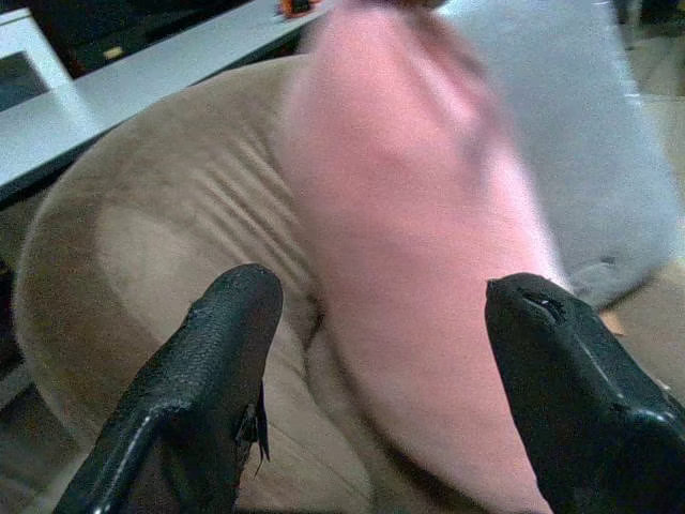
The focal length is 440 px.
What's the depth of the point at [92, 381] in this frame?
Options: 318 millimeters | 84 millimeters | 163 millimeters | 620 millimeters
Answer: 318 millimeters
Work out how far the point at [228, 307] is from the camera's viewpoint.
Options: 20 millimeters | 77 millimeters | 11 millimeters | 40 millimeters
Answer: 77 millimeters
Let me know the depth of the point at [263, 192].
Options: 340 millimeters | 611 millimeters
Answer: 611 millimeters
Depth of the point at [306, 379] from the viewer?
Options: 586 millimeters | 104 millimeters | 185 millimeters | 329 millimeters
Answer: 586 millimeters
